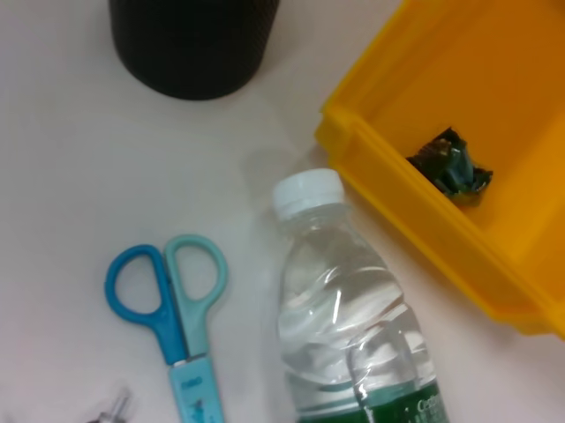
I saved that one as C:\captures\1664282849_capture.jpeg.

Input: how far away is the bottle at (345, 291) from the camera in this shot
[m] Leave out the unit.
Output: 0.212
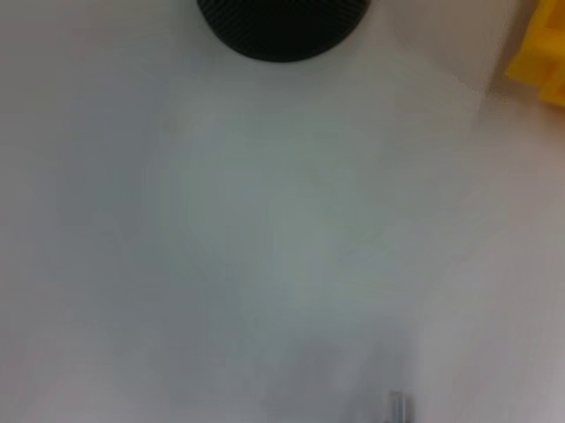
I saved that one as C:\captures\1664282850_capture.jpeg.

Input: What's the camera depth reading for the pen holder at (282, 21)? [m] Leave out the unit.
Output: 0.216
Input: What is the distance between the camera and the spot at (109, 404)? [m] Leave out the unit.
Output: 0.211
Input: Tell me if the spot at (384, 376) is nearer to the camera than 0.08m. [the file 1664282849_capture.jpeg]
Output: no
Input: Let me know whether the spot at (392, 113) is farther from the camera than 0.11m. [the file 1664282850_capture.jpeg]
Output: yes
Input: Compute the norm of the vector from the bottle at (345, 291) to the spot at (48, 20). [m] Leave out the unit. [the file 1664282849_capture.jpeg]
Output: 0.199
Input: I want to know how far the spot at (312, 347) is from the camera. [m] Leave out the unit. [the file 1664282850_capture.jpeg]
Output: 0.210
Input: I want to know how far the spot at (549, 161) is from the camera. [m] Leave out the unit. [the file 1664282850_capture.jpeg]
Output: 0.217
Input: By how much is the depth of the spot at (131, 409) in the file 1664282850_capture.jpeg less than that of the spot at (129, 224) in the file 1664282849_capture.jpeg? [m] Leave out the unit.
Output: 0.037
